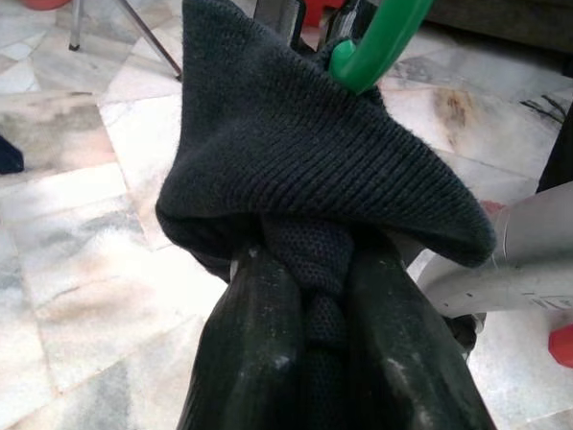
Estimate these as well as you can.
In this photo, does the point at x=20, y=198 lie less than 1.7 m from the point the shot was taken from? Yes
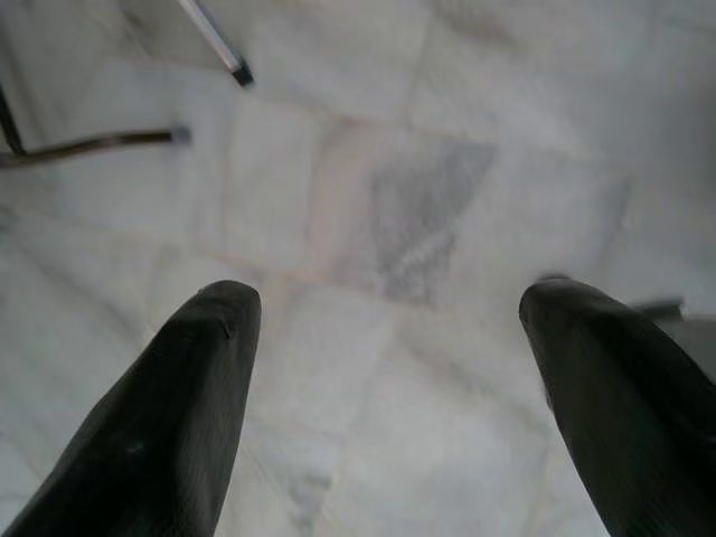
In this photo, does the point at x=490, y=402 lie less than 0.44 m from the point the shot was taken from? No
